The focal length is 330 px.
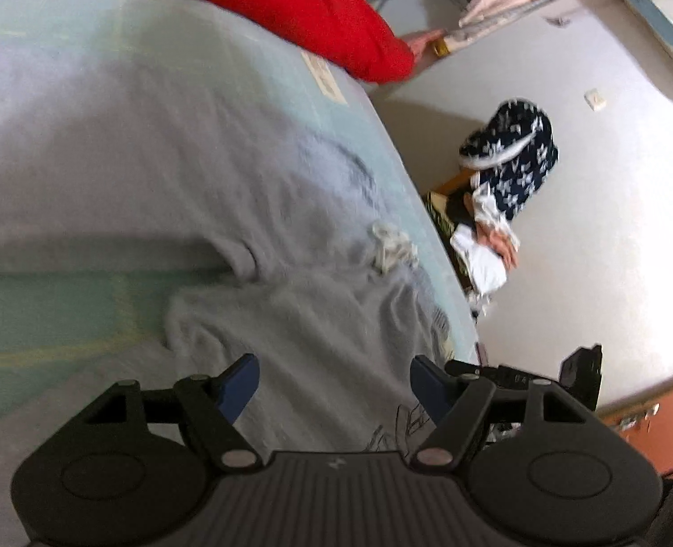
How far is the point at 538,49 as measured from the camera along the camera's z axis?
47.39 inches

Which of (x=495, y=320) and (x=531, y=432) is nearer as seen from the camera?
(x=531, y=432)

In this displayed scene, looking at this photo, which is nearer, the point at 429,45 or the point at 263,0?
the point at 263,0

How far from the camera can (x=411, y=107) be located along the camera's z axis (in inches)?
67.28

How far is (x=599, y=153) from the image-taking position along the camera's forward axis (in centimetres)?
110.7

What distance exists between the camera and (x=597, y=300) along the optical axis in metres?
1.171

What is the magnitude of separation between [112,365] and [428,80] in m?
1.984

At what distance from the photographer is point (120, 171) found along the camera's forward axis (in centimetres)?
19.7

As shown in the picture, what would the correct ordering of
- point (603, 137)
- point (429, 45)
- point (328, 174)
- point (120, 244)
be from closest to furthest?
1. point (120, 244)
2. point (328, 174)
3. point (603, 137)
4. point (429, 45)

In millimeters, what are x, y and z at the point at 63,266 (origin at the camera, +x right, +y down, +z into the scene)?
(-158, -5, 145)

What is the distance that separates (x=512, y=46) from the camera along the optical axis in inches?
50.74

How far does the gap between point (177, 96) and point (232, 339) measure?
0.239 m

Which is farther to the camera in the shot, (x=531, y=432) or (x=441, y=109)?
(x=441, y=109)

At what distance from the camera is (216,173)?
0.267 meters

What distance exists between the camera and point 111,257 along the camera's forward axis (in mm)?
173

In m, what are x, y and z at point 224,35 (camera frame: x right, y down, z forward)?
(-0.164, -0.352, 0.378)

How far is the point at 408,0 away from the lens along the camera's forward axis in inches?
64.69

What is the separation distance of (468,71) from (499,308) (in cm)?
128.0

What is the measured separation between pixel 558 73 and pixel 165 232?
6.047 ft

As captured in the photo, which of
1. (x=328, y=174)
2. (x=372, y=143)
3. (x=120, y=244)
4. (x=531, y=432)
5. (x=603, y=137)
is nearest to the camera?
(x=531, y=432)

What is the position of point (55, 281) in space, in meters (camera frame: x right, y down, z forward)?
(-0.159, 0.004, 0.138)

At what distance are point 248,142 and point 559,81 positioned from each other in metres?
1.692

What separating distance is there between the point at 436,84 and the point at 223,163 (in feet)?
5.798
